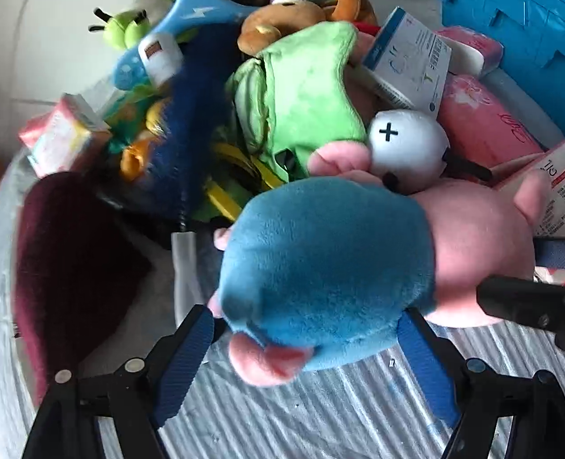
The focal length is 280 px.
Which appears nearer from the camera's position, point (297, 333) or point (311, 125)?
point (297, 333)

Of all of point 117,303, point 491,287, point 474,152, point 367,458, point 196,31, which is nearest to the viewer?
point 491,287

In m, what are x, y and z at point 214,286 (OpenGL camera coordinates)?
(-0.050, -0.042, -0.195)

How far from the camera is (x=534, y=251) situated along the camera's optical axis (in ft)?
0.33

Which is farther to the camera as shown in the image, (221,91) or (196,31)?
(196,31)

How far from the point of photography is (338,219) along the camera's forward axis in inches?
4.28

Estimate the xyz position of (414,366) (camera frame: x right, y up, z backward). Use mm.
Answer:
(49, -52, -86)

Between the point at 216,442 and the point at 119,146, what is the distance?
0.28m

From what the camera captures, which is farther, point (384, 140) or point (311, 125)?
point (311, 125)

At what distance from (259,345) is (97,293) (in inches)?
6.26

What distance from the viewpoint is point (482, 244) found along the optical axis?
3.92 inches

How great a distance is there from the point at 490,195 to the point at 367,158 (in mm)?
73

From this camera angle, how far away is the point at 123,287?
0.646 feet

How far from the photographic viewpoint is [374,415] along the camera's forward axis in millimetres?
137

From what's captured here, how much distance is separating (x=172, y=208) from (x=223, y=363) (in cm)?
11.4

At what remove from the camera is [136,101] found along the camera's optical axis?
0.784 feet

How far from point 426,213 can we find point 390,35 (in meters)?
0.16

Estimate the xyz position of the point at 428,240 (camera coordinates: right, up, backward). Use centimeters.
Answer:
(6.6, -0.5, -11.3)

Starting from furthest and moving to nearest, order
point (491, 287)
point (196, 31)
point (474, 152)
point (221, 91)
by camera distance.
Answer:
point (196, 31) → point (221, 91) → point (474, 152) → point (491, 287)

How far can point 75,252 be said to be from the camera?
0.529ft

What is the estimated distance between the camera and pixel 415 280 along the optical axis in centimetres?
10.6

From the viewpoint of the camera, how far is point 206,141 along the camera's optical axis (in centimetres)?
20.2

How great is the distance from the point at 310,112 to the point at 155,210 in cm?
12.8
